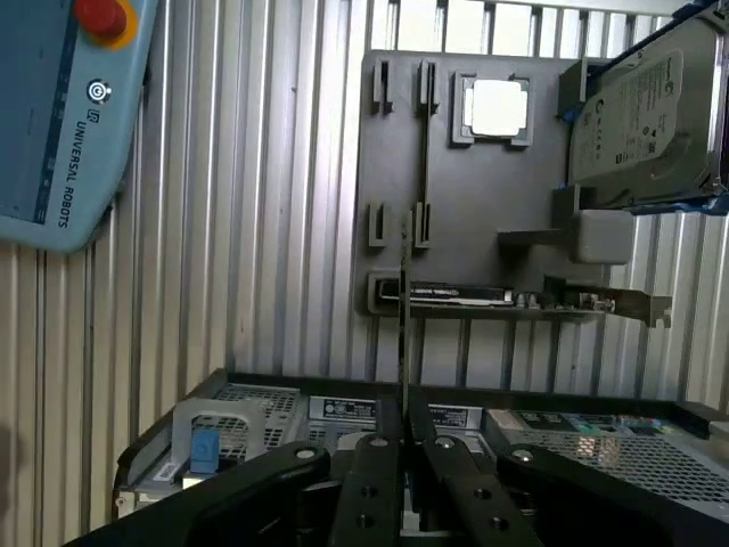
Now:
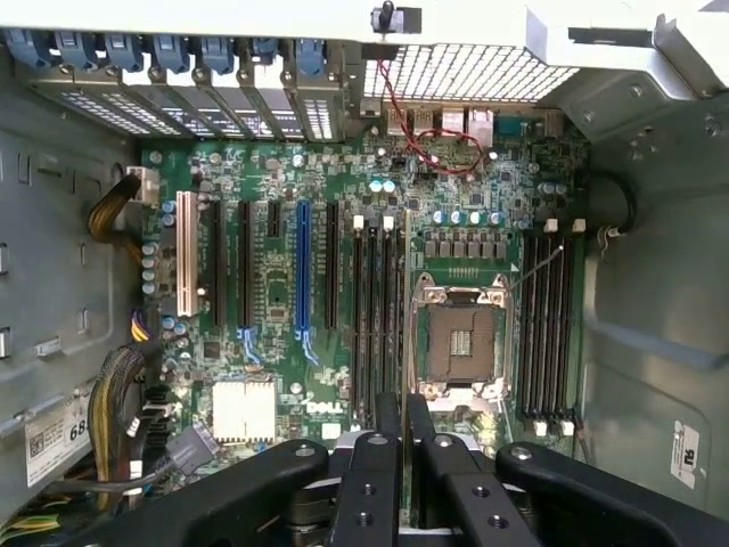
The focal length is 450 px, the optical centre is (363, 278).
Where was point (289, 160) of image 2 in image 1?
hidden
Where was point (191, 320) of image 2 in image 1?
out of view
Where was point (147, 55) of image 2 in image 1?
hidden
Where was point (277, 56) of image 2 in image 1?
hidden
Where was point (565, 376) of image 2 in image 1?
out of view
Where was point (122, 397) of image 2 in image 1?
out of view
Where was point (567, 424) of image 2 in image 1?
out of view
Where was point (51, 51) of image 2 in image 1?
hidden
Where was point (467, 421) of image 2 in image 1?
out of view
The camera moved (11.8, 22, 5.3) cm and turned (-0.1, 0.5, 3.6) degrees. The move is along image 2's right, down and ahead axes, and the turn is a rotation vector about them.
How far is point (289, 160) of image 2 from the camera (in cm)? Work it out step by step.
In image 1: hidden, so can't triangulate
Depth by eye: about 32.0 cm
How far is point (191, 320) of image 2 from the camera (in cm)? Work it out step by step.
In image 1: out of view, so can't triangulate
Depth by eye: about 32.6 cm
